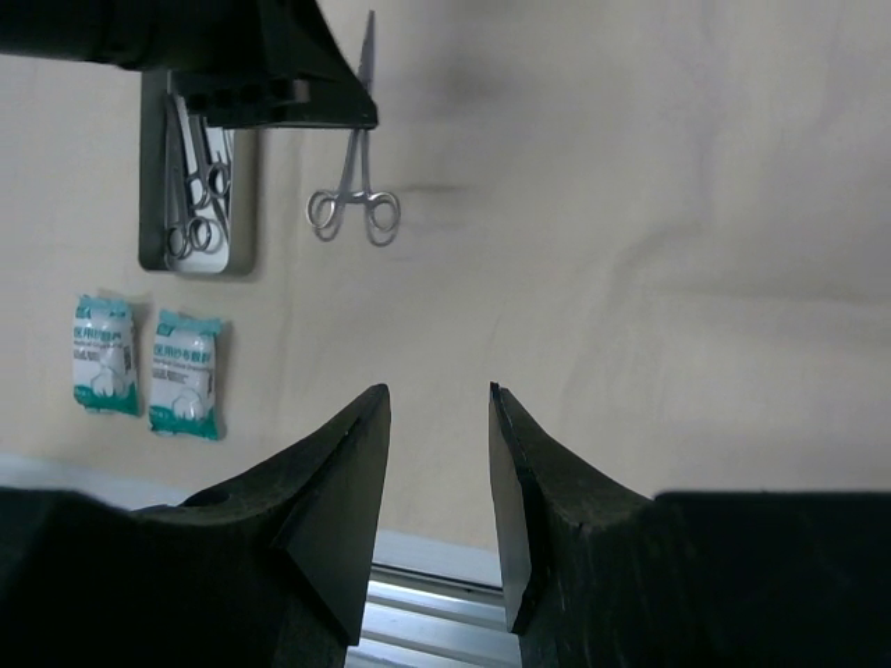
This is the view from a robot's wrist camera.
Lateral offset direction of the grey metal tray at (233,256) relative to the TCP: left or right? left
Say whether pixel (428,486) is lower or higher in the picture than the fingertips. lower
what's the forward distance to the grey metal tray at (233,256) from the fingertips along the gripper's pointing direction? 226 millimeters
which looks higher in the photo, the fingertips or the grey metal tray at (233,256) the grey metal tray at (233,256)
